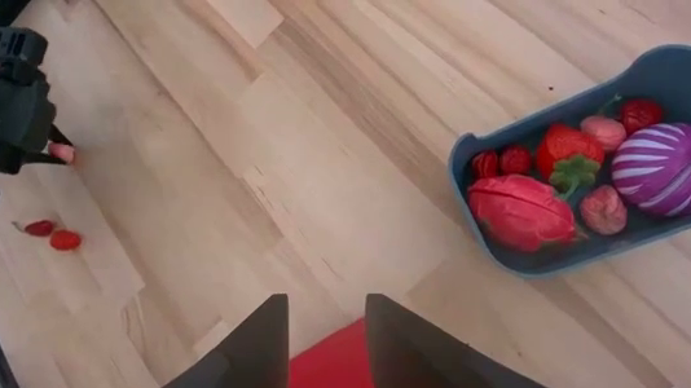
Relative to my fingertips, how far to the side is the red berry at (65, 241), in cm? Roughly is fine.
left by 25
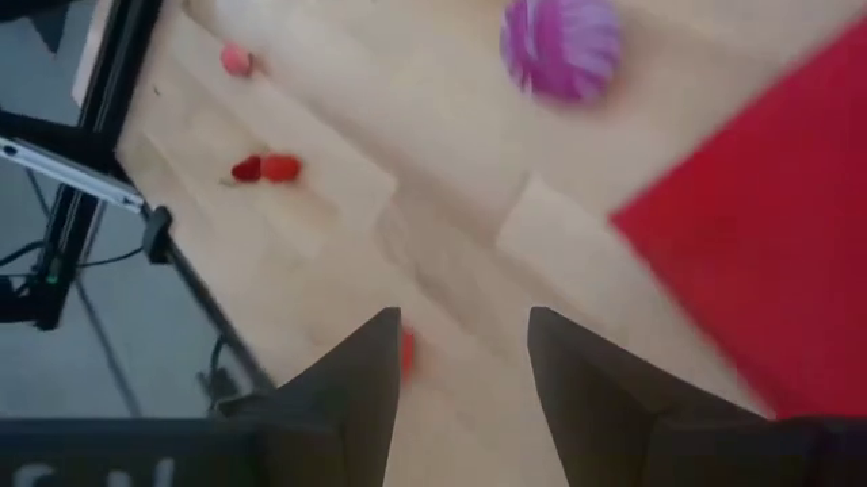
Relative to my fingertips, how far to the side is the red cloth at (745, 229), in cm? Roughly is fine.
right by 11
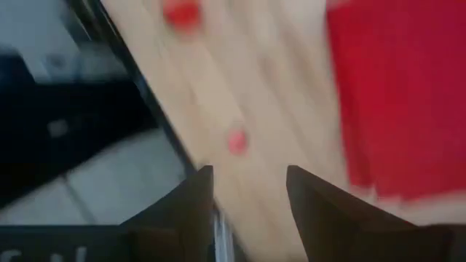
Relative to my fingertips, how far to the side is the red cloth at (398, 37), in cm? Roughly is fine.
right by 13
